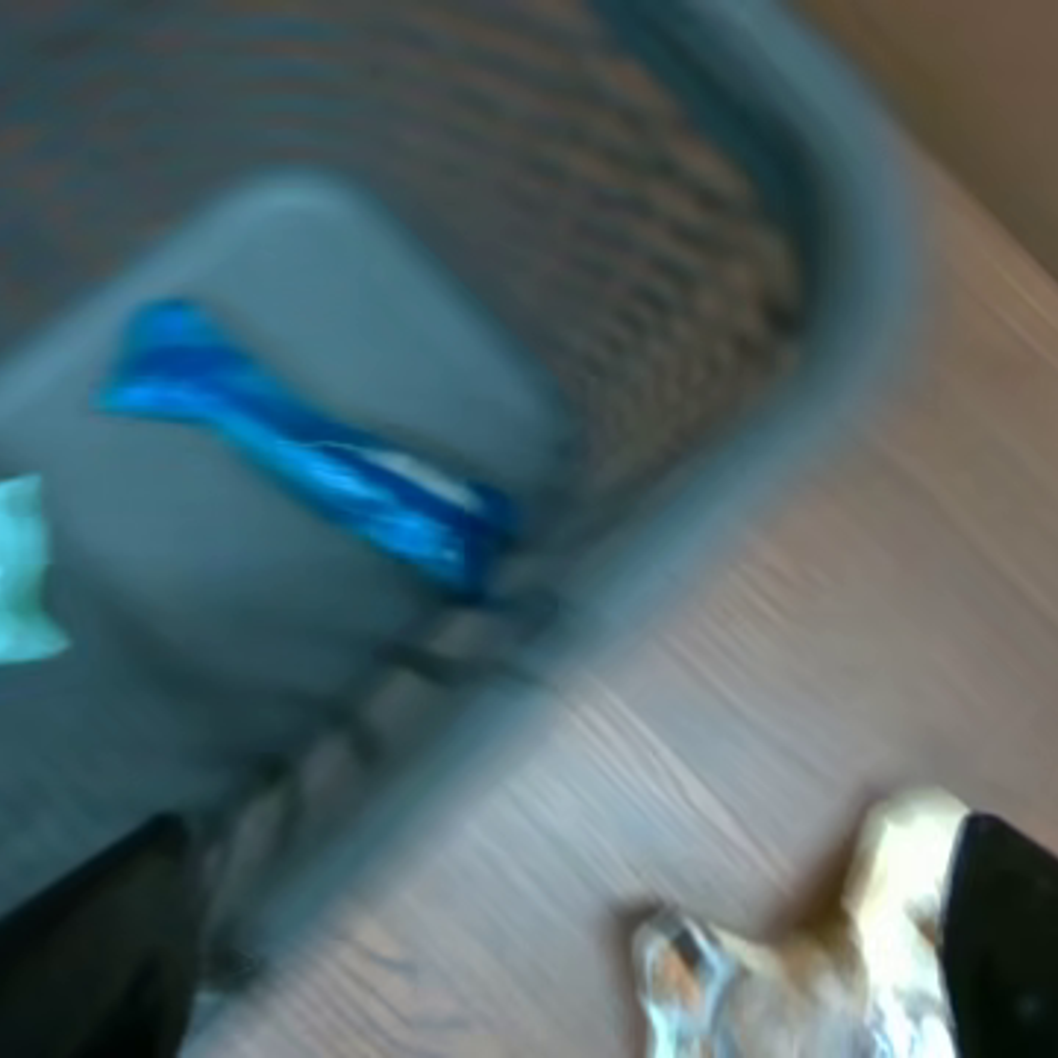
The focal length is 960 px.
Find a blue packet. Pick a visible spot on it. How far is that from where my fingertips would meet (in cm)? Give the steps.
Where the fingertips would meet: pixel (552, 870), depth ≈ 9.5 cm
Blue packet: pixel (430, 515), depth ≈ 44.0 cm
Forward = object depth − fingertip depth = 44.0 − 9.5 = 34.5 cm
Right of the fingertips ≈ -5.9 cm
Down from the fingertips ≈ -4.2 cm
Distance = √(forward² + right² + down²) = √(34.5² + (-5.9)² + (-4.2)²) = 35.3 cm
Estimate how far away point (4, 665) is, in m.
0.428
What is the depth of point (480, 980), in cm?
46.6
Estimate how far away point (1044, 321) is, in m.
0.583
